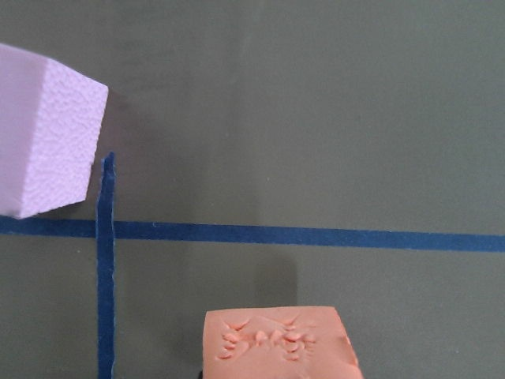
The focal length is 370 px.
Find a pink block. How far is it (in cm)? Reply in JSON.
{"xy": [51, 106], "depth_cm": 13.9}
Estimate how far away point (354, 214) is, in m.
0.200
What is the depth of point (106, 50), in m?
0.186
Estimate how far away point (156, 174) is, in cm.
19.4
